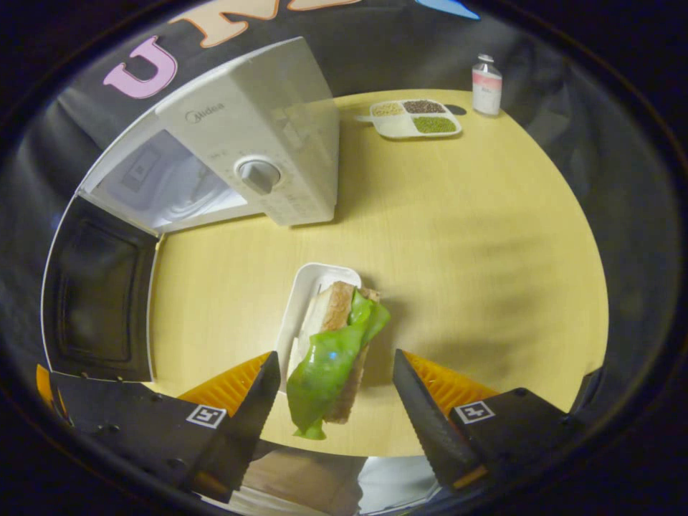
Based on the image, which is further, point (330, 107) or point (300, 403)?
point (330, 107)

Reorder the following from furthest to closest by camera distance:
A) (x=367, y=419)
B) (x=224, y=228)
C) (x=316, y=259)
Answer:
(x=224, y=228)
(x=316, y=259)
(x=367, y=419)

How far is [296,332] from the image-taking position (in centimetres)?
24.2

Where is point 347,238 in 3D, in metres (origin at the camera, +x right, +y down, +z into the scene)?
(0.004, -0.028, 0.288)

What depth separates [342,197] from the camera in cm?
31.3

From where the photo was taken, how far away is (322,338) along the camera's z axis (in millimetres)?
123

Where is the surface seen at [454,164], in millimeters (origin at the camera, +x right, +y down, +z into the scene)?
(164, -158, 287)

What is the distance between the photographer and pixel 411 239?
267 mm

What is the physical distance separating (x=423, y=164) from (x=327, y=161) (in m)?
0.145

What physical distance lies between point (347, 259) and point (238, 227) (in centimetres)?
19.9

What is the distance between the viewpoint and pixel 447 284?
237mm

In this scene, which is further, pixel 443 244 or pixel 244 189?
pixel 443 244

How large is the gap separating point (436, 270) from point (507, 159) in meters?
0.253

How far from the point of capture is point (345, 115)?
0.386 metres

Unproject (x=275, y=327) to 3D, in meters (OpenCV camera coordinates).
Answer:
(-0.086, 0.100, 0.268)

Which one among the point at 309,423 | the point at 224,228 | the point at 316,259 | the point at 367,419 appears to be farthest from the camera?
the point at 224,228

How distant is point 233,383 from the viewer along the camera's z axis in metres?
0.092

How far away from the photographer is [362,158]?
331mm

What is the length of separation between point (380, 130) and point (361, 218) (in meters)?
0.197

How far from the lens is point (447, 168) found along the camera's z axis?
0.942ft

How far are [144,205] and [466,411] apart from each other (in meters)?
0.577

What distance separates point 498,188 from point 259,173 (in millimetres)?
305

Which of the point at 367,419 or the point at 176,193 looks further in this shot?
the point at 176,193
